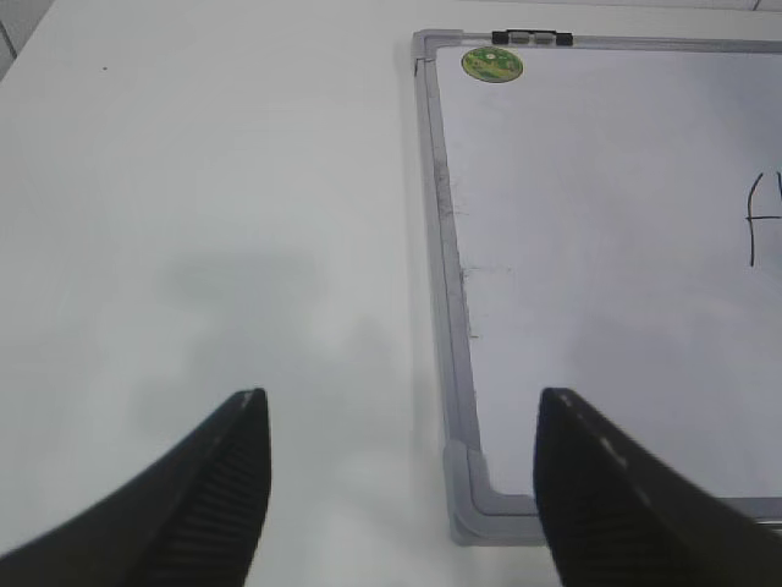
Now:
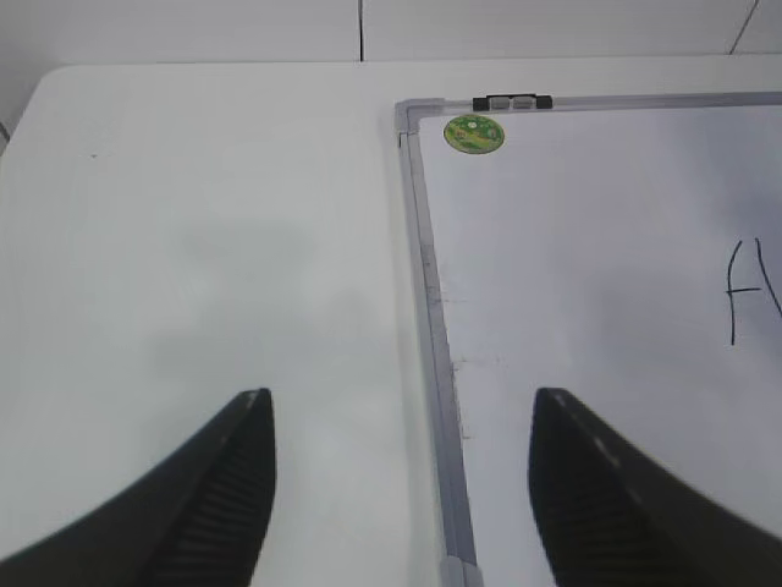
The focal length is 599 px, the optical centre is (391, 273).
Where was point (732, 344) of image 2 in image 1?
[751, 265]
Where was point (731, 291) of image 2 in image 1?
[751, 218]
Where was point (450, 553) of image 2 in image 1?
[453, 437]
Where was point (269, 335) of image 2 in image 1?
[276, 236]
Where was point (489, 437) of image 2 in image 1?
[497, 337]
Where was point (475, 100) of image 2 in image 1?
[495, 34]
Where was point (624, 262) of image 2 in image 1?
[642, 186]
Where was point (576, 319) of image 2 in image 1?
[590, 236]
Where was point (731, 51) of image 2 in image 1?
[754, 8]
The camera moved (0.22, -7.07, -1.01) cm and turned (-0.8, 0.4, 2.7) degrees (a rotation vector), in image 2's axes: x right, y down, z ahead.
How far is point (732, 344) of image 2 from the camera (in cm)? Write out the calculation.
Match in image 1: (751, 265)
Lens distortion: small
Without the rotation = (751, 265) rotated by (0.8, -0.4, -2.7) degrees = (745, 240)
Shift in y = 240 - 344 = -104 px
Pixels from centre = 240 - 273 = -33 px
Depth = (focal length × move down - pixels from centre × move ahead) / shift = (599 × (-7.07) - (-33) × (-1.01)) / (-104) = (-4234.93 - 33.33) / (-104) = -4268.26 / (-104) = 41.0 cm
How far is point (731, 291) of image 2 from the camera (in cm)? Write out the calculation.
Match in image 1: (751, 218)
Lens distortion: small
Without the rotation = (751, 218) rotated by (0.8, -0.4, -2.7) degrees = (743, 193)
Shift in y = 193 - 291 = -98 px
Pixels from centre = 193 - 273 = -80 px
Depth = (focal length × move down - pixels from centre × move ahead) / shift = (599 × (-7.07) - (-80) × (-1.01)) / (-98) = (-4234.93 - 80.8) / (-98) = -4315.73 / (-98) = 44.0 cm
